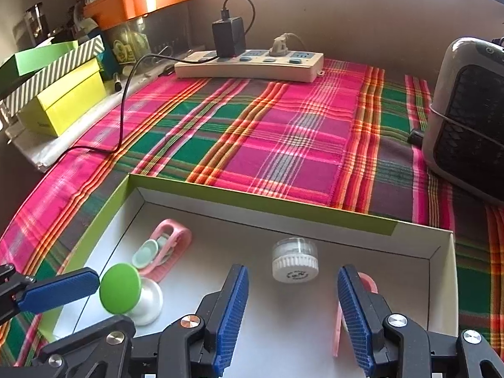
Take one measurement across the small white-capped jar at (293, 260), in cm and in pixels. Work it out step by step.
Physical span ≈ 2.5 cm
Endpoints: (272, 260), (318, 260)
Span in pixels = 318 − 272 = 46 px
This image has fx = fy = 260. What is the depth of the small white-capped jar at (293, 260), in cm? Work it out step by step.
Distance from the camera = focal length × physical span ÷ span in pixels = 260 × 2.5 ÷ 46 = 14.1 cm
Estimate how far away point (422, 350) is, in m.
0.06
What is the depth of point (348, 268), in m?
0.11
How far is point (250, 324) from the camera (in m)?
0.14
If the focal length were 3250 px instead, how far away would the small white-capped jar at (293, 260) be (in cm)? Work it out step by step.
Distance from the camera = focal length × physical span ÷ span in pixels = 3250 × 2.5 ÷ 46 = 176.6 cm
